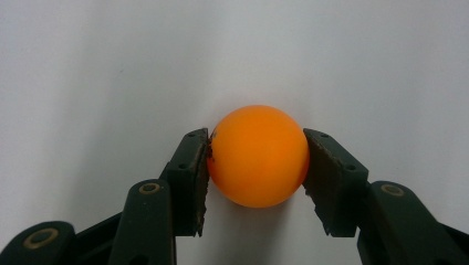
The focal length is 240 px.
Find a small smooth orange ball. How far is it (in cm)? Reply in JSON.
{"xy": [258, 160], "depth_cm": 7.0}
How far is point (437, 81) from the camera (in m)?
0.122
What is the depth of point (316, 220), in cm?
11.8
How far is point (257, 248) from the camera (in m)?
0.117
